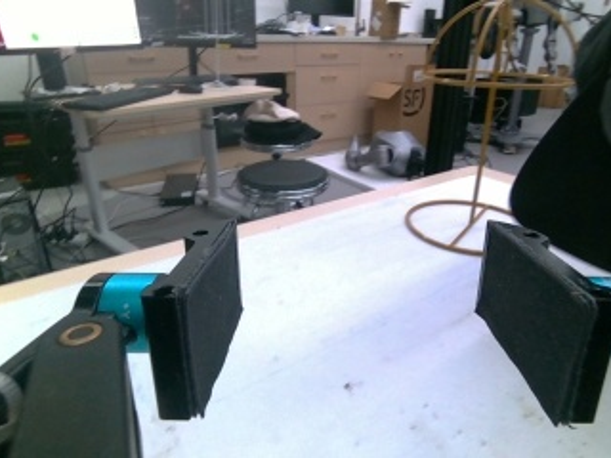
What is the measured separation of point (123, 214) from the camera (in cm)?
217.7

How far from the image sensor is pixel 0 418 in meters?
0.060

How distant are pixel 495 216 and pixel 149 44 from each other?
1.646 metres

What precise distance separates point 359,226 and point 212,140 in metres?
1.668

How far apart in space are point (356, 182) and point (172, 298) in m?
2.529

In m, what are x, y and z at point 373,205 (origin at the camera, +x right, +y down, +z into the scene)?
(0.096, -0.033, 0.579)

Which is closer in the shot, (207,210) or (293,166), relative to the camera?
(293,166)

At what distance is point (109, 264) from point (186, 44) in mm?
1596

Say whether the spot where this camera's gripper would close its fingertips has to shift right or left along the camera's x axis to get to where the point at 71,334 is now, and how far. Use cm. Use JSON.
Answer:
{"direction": "left", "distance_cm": 5.1}

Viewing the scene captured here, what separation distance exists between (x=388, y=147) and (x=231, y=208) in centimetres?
103.0

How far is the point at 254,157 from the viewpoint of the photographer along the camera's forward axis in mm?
2902

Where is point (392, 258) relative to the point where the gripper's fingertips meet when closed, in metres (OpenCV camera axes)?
(0.079, 0.024, 0.328)

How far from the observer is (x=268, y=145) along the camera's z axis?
1.758 metres

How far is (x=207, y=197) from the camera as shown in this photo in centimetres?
221.9

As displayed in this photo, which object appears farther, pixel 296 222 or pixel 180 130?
pixel 180 130

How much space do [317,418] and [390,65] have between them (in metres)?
3.402

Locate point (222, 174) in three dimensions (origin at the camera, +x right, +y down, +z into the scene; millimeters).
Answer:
(-536, -353, 2715)

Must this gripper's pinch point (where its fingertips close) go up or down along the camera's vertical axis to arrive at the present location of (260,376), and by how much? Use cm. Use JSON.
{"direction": "down", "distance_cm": 9.6}

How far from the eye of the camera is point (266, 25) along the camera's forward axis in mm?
2843

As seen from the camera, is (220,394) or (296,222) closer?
(220,394)

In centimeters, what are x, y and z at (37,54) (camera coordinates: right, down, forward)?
(-89.8, -58.6, 141.3)

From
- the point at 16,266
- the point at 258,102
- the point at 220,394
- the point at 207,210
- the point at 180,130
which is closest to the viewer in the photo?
the point at 220,394

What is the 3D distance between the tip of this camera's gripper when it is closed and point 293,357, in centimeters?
21.4

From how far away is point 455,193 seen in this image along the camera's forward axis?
61.5cm

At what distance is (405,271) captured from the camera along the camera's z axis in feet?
1.367

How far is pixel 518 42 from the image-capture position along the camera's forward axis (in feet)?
10.471

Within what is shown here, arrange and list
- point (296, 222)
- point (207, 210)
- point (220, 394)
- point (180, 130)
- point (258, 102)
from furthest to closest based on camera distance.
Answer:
point (207, 210), point (180, 130), point (258, 102), point (296, 222), point (220, 394)
